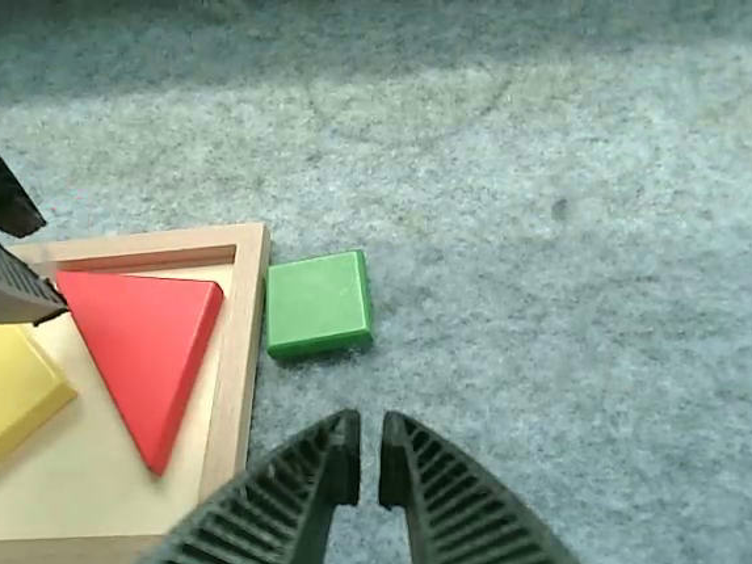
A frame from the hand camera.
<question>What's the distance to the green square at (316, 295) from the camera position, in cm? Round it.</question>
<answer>20 cm.</answer>
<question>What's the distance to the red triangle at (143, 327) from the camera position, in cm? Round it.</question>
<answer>20 cm.</answer>
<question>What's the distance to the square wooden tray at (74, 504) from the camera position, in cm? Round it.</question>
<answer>18 cm.</answer>
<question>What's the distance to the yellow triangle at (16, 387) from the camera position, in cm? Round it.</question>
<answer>20 cm.</answer>
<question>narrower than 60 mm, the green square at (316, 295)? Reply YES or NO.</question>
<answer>YES</answer>
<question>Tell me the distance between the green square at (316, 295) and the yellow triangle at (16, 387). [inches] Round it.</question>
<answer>My estimate is 4 in.</answer>
